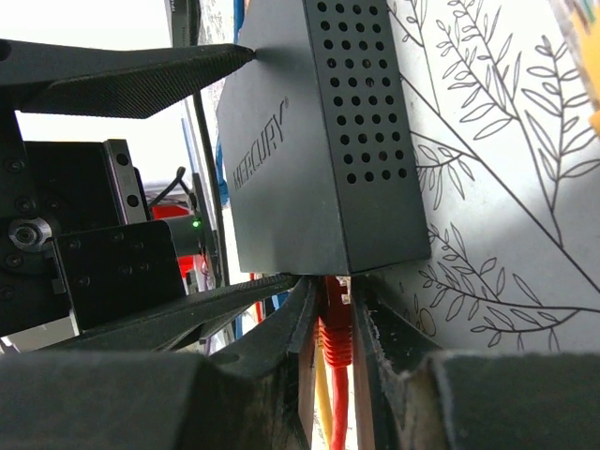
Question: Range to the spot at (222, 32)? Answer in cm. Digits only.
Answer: 32

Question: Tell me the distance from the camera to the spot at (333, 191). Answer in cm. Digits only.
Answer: 10

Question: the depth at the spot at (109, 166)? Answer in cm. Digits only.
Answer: 20

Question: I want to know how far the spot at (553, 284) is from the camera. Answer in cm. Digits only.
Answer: 7

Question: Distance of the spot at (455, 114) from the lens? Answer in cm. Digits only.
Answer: 9

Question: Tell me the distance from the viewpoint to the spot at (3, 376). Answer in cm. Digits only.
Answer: 4

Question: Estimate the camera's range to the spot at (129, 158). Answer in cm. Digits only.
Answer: 20

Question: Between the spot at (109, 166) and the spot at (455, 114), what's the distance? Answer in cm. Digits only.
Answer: 16

